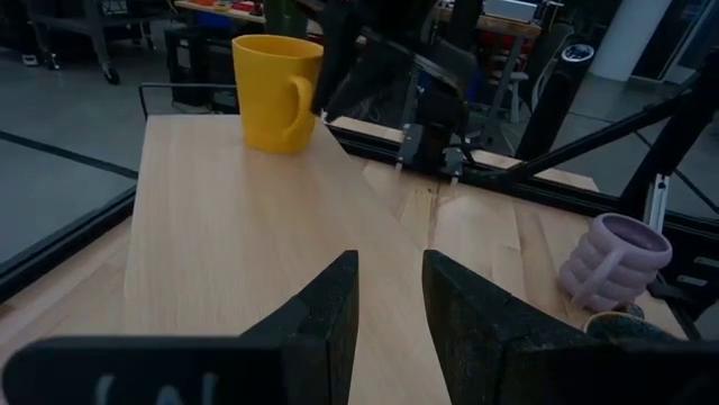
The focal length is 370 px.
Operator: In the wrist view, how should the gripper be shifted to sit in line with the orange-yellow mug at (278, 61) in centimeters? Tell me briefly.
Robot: Shift it 8.1 centimetres to the left and 6.5 centimetres up.
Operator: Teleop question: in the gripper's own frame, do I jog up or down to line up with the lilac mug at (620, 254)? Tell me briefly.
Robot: The gripper should go down.
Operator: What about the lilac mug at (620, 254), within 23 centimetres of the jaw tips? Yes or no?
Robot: No
